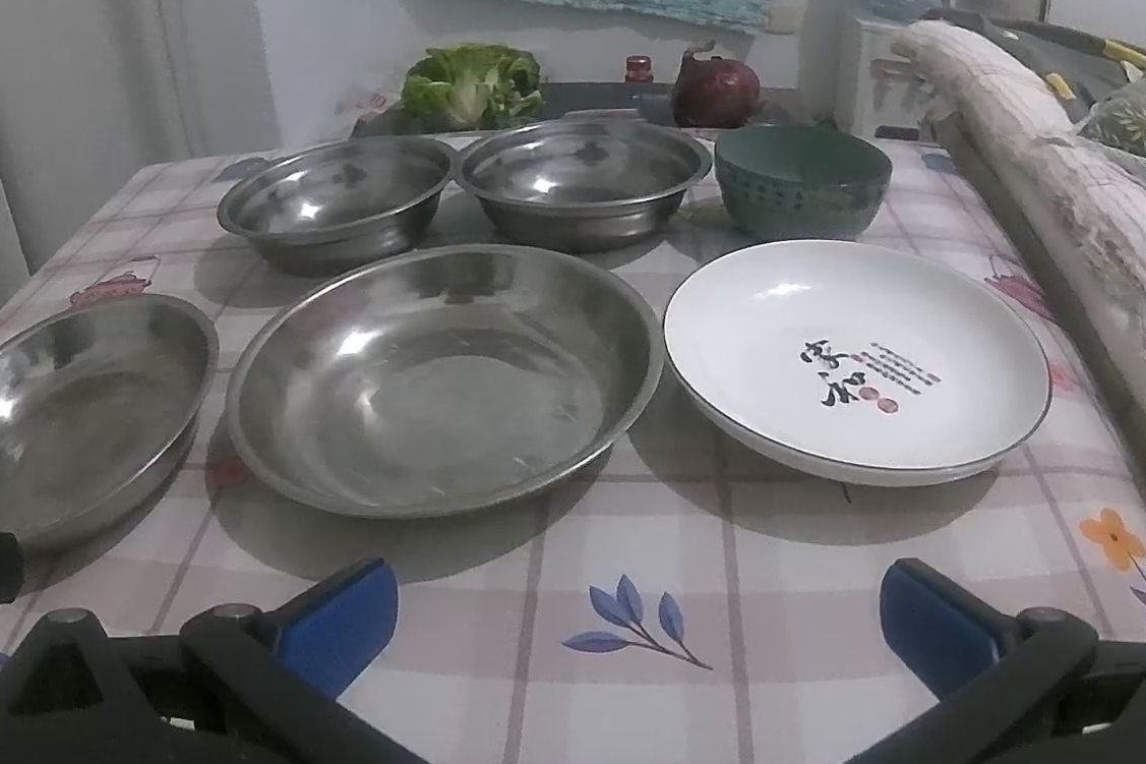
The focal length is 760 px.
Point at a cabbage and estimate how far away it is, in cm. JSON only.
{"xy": [470, 85], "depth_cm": 77.7}
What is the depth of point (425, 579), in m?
0.269
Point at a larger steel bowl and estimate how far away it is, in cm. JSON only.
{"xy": [459, 379], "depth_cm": 36.3}
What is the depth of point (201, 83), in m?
1.582
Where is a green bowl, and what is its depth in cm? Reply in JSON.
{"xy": [780, 206], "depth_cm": 43.4}
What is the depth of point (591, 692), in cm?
23.4
